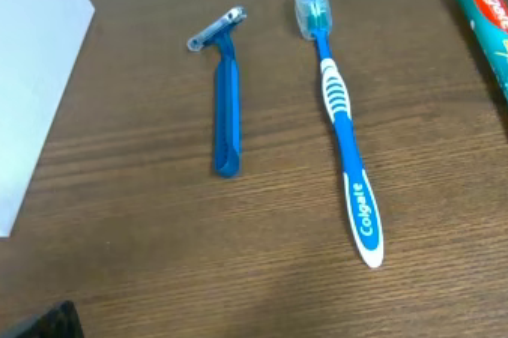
Assuming x increases rightward, does the handle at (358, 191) have a smaller x-coordinate than the image's centre pixel? no
If a spotlight crossed the photo starting at the left edge, would it light the handle after or before lighting the centre? after
